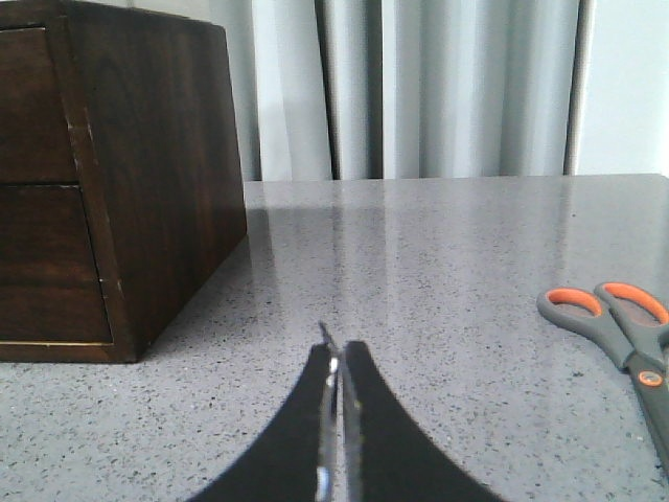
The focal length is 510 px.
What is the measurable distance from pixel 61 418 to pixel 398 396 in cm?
17.8

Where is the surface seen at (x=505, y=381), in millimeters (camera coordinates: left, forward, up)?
(-92, 282, -77)

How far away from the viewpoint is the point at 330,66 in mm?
714

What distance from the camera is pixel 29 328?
31.4cm

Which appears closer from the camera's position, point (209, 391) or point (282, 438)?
point (282, 438)

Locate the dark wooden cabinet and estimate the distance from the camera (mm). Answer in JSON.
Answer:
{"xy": [157, 167], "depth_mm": 338}

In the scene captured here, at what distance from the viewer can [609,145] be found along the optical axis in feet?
2.29

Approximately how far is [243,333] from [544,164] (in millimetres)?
548

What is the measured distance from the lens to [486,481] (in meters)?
0.22

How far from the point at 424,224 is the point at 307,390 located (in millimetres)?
473

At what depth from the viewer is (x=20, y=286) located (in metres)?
0.30

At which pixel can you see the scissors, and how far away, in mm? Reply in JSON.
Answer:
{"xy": [622, 335], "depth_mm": 304}

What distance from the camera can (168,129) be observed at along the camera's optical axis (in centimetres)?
35.4

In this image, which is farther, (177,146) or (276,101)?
(276,101)

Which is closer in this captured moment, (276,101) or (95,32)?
(95,32)

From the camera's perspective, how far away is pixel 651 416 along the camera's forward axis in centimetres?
24.3

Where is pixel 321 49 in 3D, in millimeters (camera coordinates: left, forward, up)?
(24, 718, 266)

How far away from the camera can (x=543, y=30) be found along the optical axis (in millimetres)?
667

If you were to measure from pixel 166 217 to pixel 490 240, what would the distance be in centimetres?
30.2
